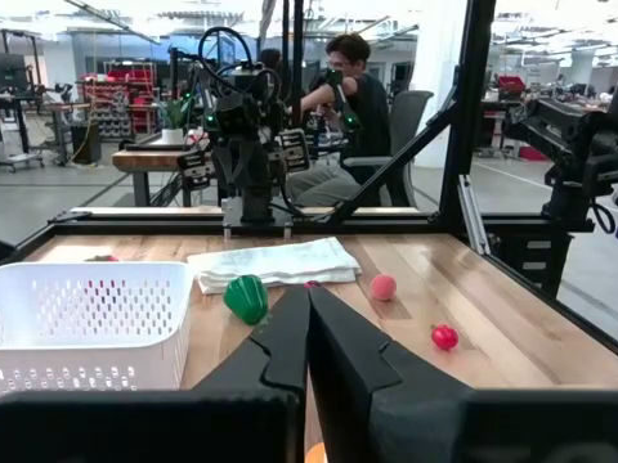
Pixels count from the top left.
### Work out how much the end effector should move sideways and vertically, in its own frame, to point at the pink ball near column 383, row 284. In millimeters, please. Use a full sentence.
To line the gripper up with the pink ball near column 383, row 284 in its own frame, it should move 122 millimeters to the right and 180 millimeters down.

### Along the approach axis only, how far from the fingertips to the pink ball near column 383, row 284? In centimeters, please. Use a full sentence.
The fingertips would draw even with the pink ball near column 383, row 284 after a forward move of 37.1 centimeters.

